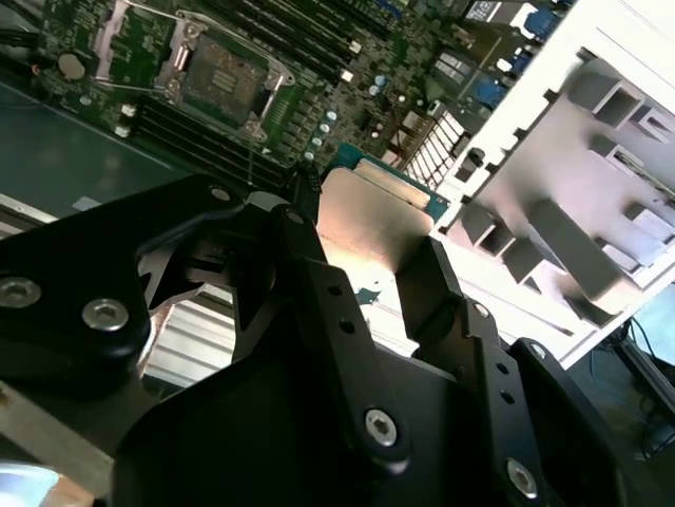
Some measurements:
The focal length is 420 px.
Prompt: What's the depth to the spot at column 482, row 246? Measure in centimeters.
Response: 40.6 cm

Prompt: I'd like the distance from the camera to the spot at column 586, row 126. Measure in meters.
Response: 0.379 m

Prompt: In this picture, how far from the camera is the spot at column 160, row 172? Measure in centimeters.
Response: 37.0 cm

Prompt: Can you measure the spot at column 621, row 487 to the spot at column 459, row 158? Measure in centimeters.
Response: 17.7 cm

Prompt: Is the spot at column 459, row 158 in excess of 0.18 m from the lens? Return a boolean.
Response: true

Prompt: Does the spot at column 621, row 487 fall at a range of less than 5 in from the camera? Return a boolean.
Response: true

